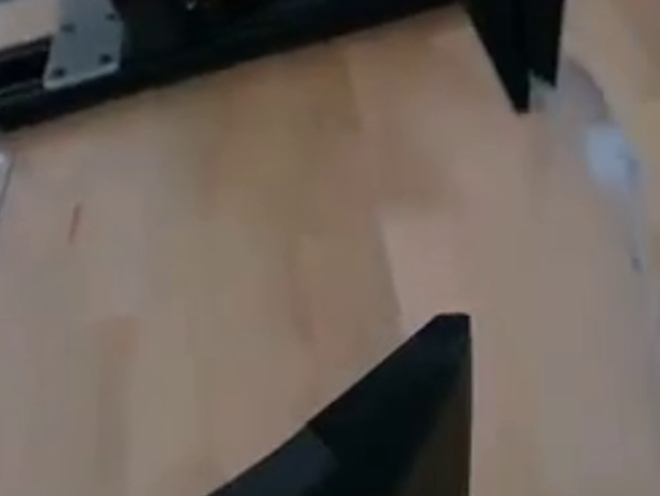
<question>In this image, which is closer: the spot at [63, 36] or the spot at [526, 9]? Reply in plain English.</question>
<answer>Going with the spot at [526, 9].</answer>
<question>Farther one, the spot at [521, 440] or the spot at [22, 481]? Reply in plain English.</question>
<answer>The farther one is the spot at [22, 481].</answer>
<question>Estimate the true distance between the spot at [22, 481] and the spot at [386, 287]. Roughly is fine. Reply in plain English.</question>
<answer>7 inches</answer>
<question>How far away does the spot at [550, 357] sit from the point where this was shot? Roughly is fine. Reply in plain English.</question>
<answer>About 15 inches from the camera.</answer>
<question>Distance of the spot at [386, 287] from the lens? Roughly is fine. Reply in plain English.</question>
<answer>Around 17 inches.</answer>
<question>How much distance separates the camera from the spot at [222, 122]? Roughly is fine. Reply in plain English.</question>
<answer>Roughly 22 inches.</answer>
<question>Please give distance of the spot at [222, 122] from the spot at [63, 36]. Roughly is fine. Reply in plain English.</question>
<answer>Roughly 6 inches in a straight line.</answer>
